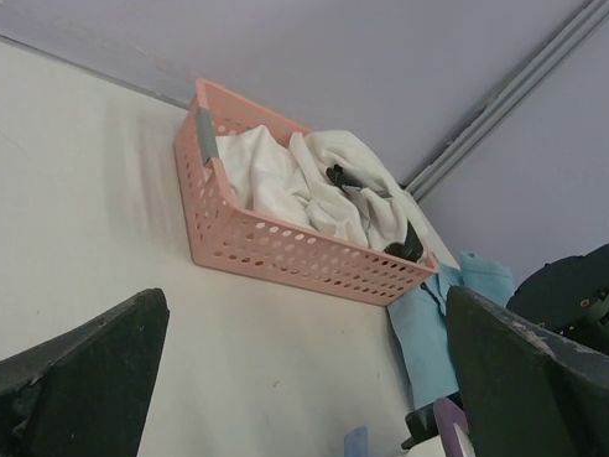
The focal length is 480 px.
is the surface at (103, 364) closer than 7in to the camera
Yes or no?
yes
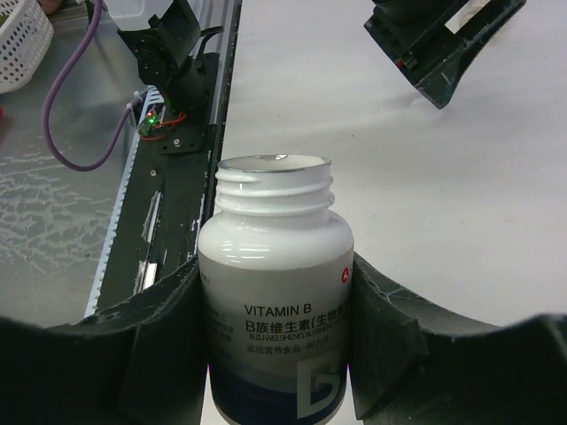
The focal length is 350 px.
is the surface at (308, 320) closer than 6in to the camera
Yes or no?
yes
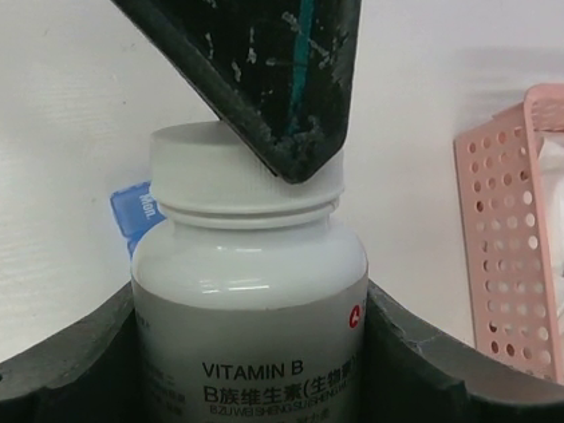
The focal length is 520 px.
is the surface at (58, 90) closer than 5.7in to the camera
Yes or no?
no
